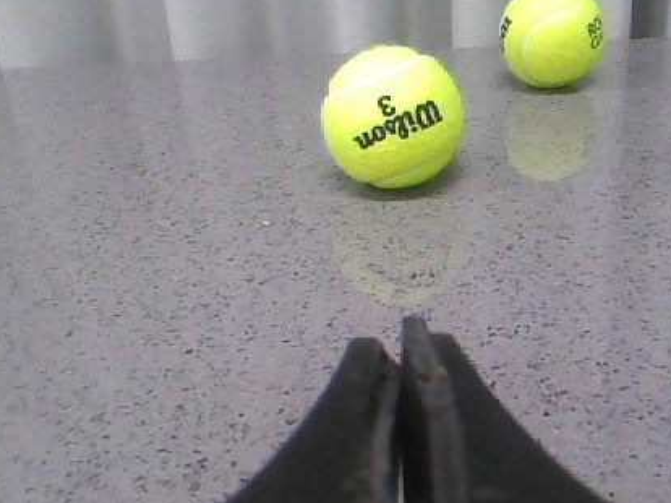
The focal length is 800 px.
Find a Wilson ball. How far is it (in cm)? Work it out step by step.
Location: (393, 106)
Edges: (370, 184), (414, 50)
Size in the image = sqrt((414 - 370)^2 + (184 - 50)^2) = 141 px
Real size: about 6.5 cm
Depth = focal length * real size / size in the image = 800 * 6.5 / 141 = 36.9 cm
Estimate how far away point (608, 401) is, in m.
0.23
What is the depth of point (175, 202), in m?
0.39
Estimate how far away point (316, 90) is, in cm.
55.1
